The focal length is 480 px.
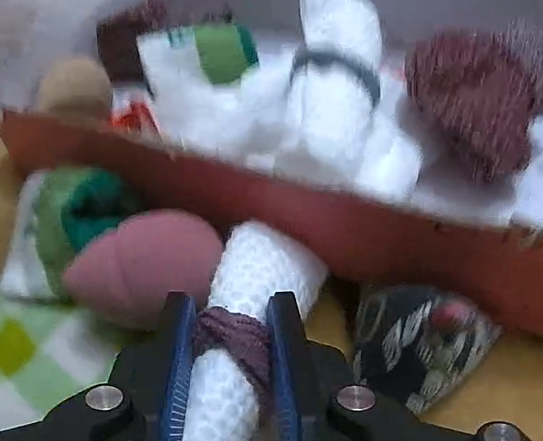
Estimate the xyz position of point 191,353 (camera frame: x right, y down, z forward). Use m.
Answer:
(-0.019, 0.033, 0.113)

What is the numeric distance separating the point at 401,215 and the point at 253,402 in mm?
61

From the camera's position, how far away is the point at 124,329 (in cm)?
16.2

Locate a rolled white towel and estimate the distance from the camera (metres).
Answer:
(235,385), 0.109 metres

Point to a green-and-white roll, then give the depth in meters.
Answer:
(219, 54), 0.204 meters

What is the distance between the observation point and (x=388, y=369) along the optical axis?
11.7cm

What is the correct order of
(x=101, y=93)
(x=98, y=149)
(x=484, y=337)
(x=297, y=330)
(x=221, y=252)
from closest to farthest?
(x=297, y=330)
(x=484, y=337)
(x=221, y=252)
(x=98, y=149)
(x=101, y=93)

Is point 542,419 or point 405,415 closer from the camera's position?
point 405,415

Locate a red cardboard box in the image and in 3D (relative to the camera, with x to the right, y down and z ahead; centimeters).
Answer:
(390, 237), at (3.3, 0.5, 13.3)

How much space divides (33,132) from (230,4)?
0.165 metres

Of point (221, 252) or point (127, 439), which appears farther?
point (221, 252)

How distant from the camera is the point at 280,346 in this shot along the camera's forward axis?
0.326ft

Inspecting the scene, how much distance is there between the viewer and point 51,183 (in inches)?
6.59

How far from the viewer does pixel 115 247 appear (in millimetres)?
138

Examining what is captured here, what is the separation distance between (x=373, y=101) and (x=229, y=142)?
5.5cm

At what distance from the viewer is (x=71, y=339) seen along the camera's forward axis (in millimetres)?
159

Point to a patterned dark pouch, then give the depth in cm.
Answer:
(422, 343), 11.1 cm

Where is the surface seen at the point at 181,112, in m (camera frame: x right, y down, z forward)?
(-0.035, -0.043, 0.185)

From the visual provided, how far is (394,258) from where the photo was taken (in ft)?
0.456

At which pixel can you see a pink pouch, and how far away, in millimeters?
(141, 263), 136 millimeters

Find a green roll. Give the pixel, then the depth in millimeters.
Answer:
[77,215], 160 millimeters

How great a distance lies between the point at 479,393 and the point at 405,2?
0.672ft

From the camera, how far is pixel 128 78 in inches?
9.96
